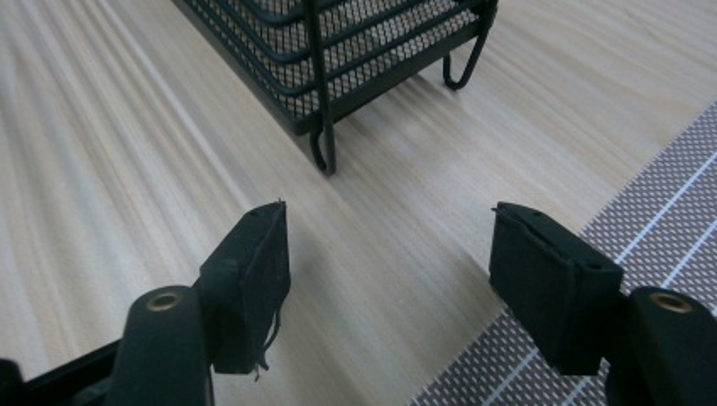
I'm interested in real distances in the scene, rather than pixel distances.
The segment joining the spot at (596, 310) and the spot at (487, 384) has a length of 0.042 m.
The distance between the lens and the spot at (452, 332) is 0.101 m.
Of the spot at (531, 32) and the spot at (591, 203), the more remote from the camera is the spot at (531, 32).
